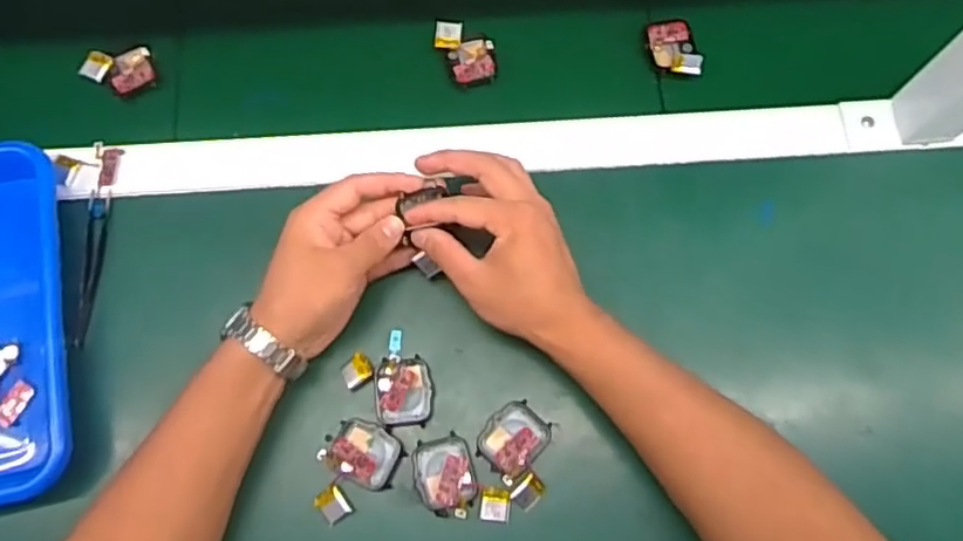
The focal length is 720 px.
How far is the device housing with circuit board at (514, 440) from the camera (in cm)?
48.4
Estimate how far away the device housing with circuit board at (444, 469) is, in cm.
47.8
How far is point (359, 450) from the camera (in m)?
0.474
